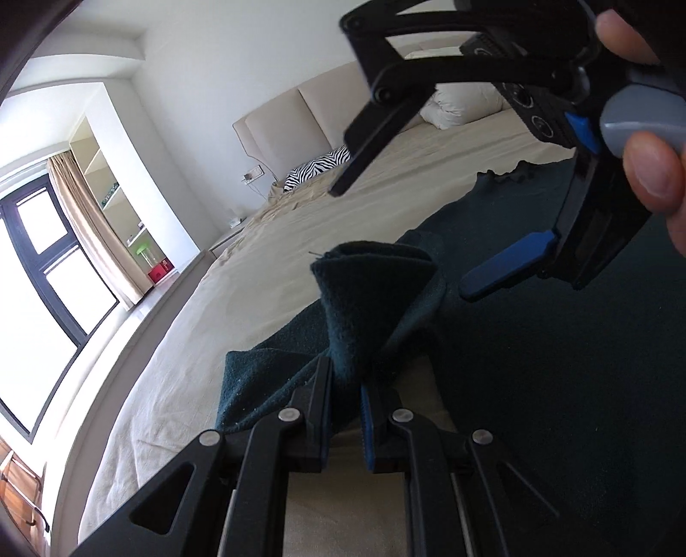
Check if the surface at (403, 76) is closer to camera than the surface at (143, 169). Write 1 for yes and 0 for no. 1
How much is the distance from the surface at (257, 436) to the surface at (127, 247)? 106.4 inches.
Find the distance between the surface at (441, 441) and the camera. 2.8 inches.
